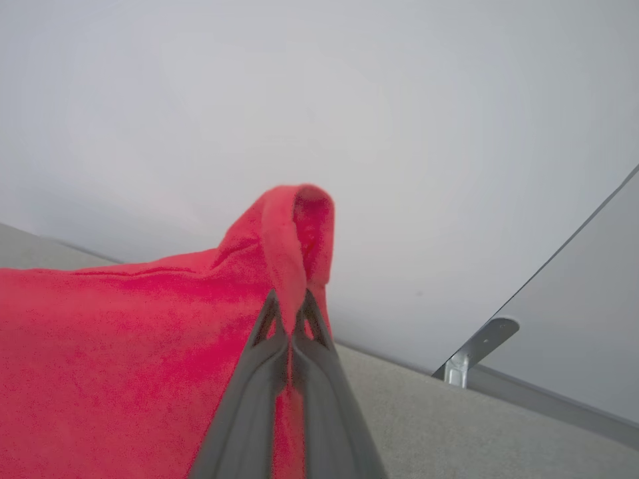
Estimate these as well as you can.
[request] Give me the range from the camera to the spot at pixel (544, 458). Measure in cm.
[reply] 26.1 centimeters.
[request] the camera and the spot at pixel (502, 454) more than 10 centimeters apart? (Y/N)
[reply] Y.
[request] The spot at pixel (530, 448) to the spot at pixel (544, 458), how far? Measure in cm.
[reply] 1.2 centimeters.
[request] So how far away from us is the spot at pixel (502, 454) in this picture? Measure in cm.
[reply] 26.1 centimeters.
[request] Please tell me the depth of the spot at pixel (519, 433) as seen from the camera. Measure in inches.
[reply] 10.9 inches.
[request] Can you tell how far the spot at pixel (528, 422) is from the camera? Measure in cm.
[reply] 28.5 centimeters.
